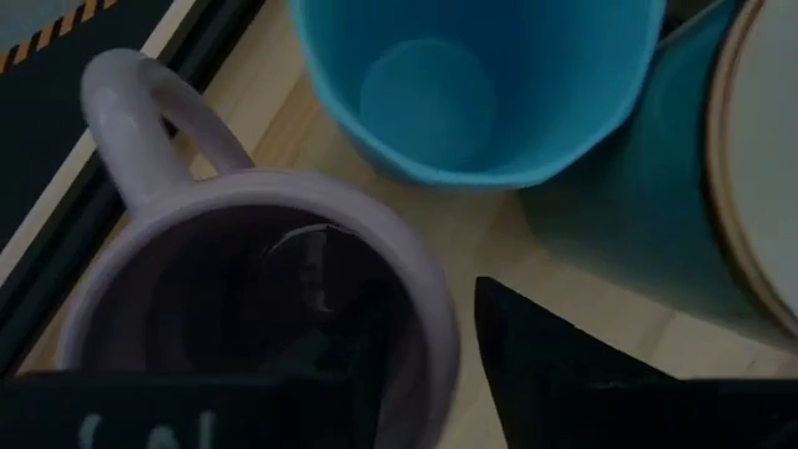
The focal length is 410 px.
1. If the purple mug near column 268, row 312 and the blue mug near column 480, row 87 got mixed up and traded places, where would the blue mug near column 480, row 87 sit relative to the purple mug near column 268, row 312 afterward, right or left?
Left
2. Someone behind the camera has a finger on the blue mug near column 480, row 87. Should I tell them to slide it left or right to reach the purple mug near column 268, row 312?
Left
